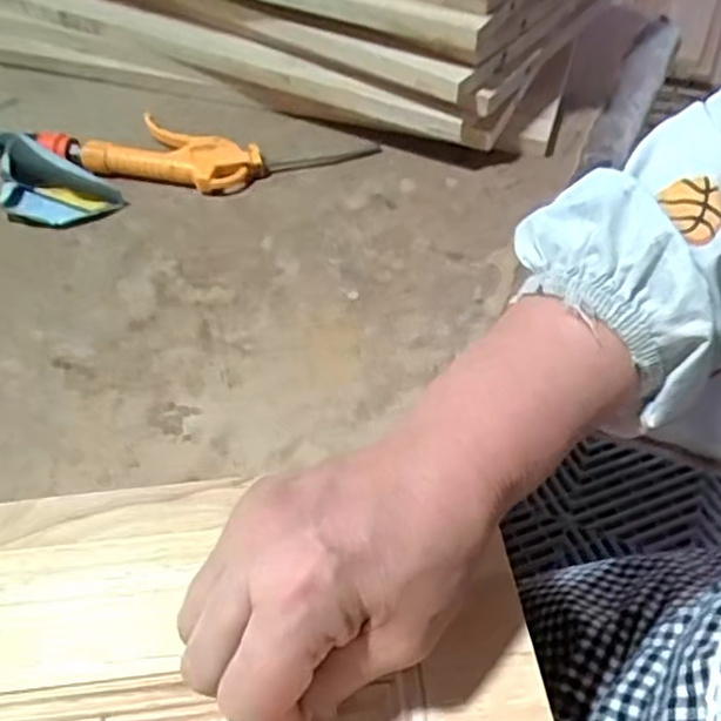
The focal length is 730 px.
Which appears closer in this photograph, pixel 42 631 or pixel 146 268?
pixel 42 631

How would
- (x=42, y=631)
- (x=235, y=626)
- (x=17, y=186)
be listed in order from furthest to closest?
(x=17, y=186), (x=42, y=631), (x=235, y=626)

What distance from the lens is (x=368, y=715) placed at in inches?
11.27

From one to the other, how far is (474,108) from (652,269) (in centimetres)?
29.6

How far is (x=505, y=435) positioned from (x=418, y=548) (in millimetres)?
54

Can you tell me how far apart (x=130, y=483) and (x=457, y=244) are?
0.267m

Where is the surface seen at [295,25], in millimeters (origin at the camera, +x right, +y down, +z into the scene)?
(-51, -262, 572)

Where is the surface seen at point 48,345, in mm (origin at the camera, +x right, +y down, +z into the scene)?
(-190, -9, 447)

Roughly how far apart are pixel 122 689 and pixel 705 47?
1.662m

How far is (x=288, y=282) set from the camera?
0.482 m

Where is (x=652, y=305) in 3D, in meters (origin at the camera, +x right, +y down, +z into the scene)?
(0.109, -0.020, 0.274)

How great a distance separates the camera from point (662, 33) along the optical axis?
712mm

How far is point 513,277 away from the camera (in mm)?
481

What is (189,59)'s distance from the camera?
0.624 m

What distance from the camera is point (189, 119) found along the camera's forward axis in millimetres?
651

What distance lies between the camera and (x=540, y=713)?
284 mm

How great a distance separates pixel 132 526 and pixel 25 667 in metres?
0.072

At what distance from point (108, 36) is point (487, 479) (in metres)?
0.564

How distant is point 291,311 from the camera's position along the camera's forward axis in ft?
1.523

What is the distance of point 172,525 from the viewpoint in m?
0.345

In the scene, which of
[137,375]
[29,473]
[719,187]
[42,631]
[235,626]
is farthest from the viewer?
[137,375]

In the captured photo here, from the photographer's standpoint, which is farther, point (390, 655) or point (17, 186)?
point (17, 186)
